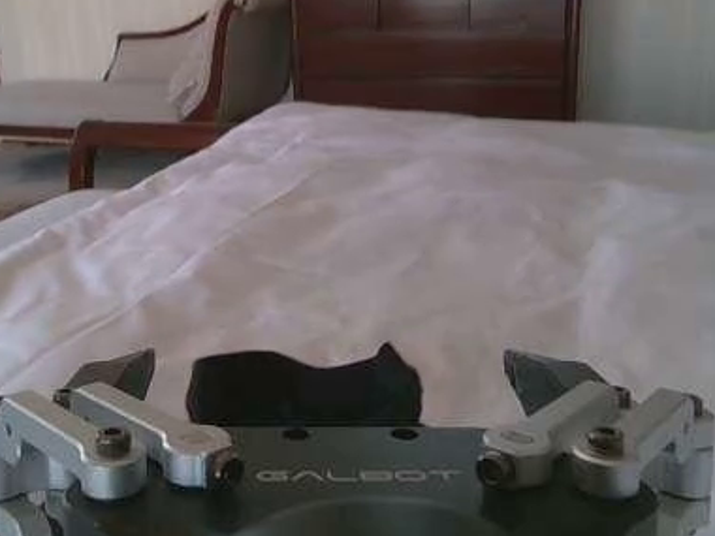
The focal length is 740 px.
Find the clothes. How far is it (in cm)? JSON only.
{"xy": [268, 388], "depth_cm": 42.2}
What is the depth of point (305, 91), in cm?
312.7
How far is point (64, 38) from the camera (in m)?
4.113
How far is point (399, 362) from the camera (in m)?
0.394
